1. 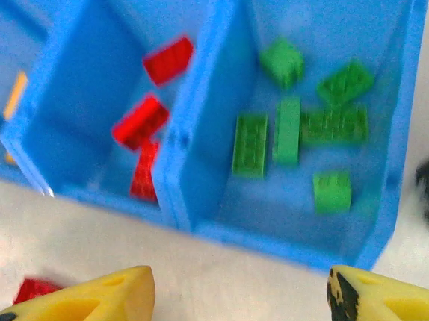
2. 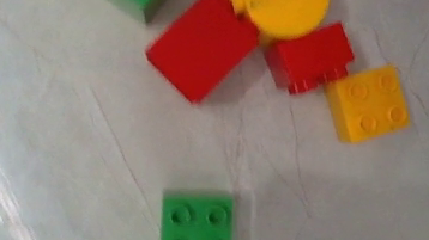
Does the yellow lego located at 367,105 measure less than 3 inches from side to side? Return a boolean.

True

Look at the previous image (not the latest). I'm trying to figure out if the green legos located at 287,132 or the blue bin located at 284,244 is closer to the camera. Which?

The blue bin, by the look of it.

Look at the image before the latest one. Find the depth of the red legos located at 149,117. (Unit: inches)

It's about 12.8 inches away.

